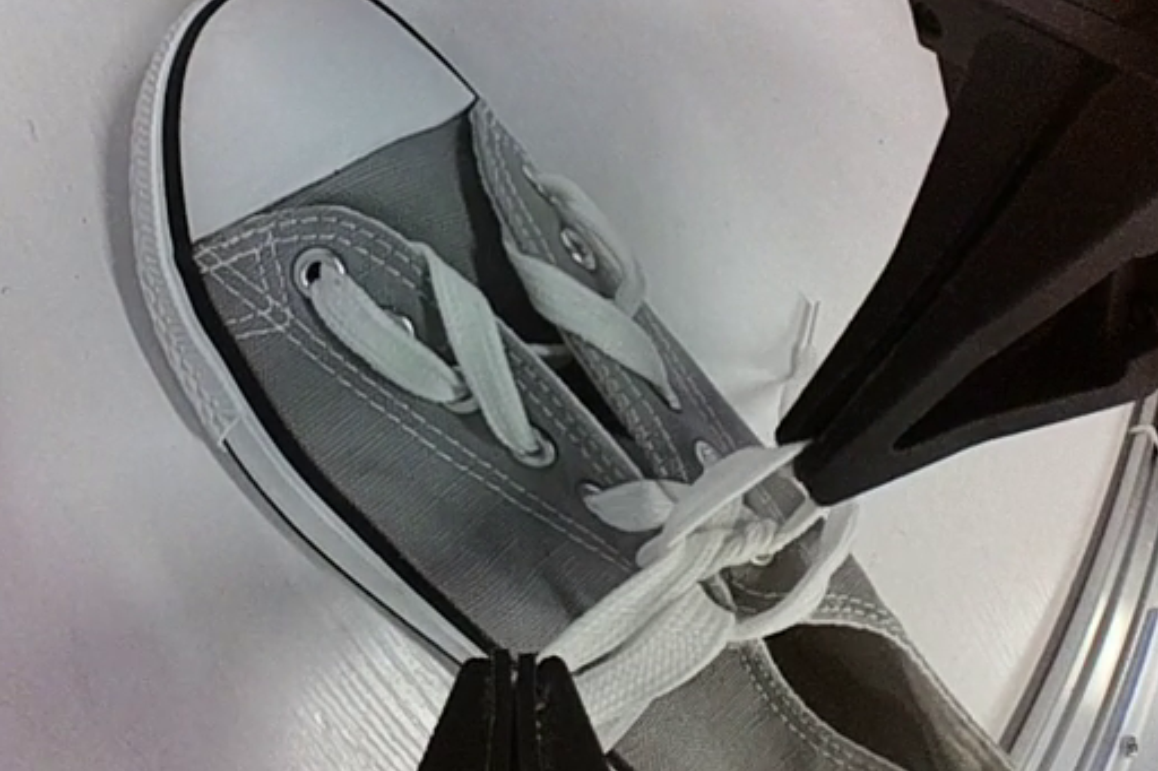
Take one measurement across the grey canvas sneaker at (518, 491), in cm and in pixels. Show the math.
True size ≈ 7.8 cm
Edge pixels: (396, 614), (673, 337)
Apparent size = √((673 − 396)² + (614 − 337)²) = 392 px
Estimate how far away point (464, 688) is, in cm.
8.1
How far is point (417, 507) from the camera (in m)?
0.136
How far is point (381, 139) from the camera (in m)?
0.143
